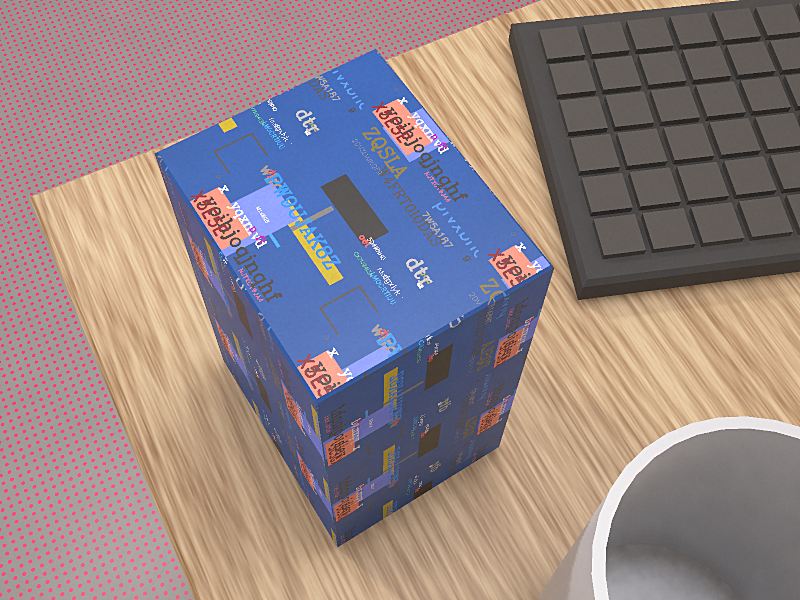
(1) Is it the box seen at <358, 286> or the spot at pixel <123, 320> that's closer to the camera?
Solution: box seen at <358, 286>
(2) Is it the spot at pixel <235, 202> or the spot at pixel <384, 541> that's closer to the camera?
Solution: spot at pixel <235, 202>
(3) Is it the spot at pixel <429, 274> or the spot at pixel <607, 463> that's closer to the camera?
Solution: spot at pixel <429, 274>
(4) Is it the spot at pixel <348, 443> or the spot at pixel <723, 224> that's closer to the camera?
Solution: spot at pixel <348, 443>
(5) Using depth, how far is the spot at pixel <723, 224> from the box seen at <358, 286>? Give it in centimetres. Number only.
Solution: 19.4
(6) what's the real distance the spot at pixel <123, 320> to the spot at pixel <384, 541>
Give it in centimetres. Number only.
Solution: 12.7
